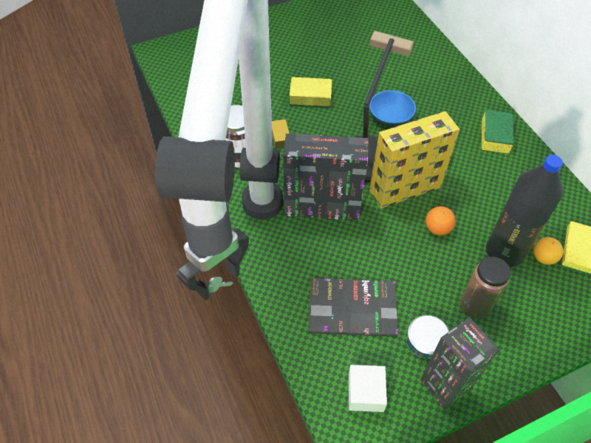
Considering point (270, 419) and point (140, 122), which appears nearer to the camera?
point (270, 419)

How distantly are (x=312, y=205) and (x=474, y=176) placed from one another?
0.424 metres

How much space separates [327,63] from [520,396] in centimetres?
101.9

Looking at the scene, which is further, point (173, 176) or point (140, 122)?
point (140, 122)

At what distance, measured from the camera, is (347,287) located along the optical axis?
1.307 meters

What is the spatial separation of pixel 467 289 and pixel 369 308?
0.205 metres

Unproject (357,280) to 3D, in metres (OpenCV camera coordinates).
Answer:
(0.134, 0.129, 1.316)

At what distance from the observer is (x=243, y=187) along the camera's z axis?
4.829 ft

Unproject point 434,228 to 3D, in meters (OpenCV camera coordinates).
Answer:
(0.311, 0.016, 1.362)

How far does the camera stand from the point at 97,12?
2.995 meters

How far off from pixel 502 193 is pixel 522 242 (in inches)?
9.07

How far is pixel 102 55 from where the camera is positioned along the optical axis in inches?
110.80

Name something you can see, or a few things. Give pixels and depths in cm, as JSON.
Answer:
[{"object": "box", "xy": [324, 176], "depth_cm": 129.2}, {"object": "block", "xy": [279, 133], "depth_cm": 153.7}]

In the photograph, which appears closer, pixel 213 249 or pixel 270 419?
pixel 213 249

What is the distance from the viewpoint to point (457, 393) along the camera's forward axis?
110.0 centimetres

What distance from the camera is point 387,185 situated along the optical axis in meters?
1.368

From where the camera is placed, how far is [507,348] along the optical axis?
1239mm

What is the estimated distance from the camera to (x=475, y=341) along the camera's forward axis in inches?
40.39
